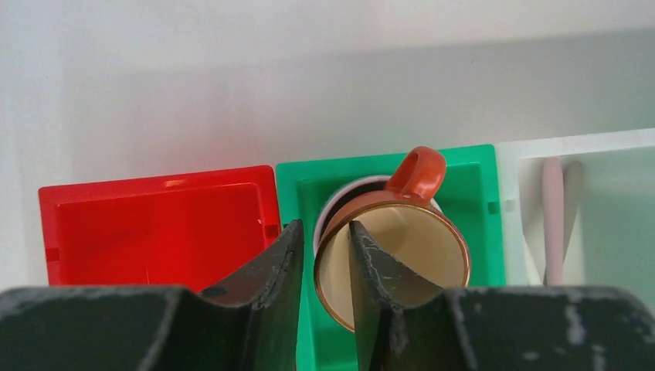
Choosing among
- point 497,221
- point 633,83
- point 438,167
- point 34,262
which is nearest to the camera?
point 438,167

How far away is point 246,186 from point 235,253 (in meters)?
0.090

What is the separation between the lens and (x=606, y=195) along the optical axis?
23.8cm

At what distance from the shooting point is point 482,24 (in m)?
0.255

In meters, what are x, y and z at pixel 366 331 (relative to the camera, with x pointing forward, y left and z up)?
(0.082, -0.009, -0.036)

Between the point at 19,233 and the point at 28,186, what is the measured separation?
0.116 feet

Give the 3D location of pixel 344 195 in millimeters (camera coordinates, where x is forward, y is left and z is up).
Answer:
(160, -8, -4)

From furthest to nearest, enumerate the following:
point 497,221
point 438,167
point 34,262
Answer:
point 34,262, point 497,221, point 438,167

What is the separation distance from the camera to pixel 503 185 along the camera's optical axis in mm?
179

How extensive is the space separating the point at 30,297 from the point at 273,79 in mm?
233

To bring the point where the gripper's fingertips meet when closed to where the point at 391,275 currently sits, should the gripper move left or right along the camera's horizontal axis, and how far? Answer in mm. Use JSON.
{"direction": "right", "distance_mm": 17}

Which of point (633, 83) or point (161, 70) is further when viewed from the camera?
point (633, 83)

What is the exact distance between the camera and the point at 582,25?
0.850ft

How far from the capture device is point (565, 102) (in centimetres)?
26.1

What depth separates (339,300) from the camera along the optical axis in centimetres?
14.3

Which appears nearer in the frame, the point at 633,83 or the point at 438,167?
the point at 438,167

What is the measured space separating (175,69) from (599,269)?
1.148ft

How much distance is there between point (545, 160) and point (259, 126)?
21.9 centimetres

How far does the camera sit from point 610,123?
0.263 m

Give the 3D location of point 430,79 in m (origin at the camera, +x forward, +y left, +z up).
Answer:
(0.254, -0.078, 0.082)

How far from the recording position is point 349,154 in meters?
0.253

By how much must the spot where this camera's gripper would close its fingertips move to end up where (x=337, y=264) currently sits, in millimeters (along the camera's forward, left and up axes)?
(-8, -5, -15)

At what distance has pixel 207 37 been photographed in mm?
244

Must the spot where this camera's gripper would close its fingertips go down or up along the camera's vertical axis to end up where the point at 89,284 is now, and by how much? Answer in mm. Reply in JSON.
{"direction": "down", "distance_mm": 38}

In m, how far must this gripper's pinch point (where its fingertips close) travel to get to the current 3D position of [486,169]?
0.095

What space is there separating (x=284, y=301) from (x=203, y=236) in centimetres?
17.8
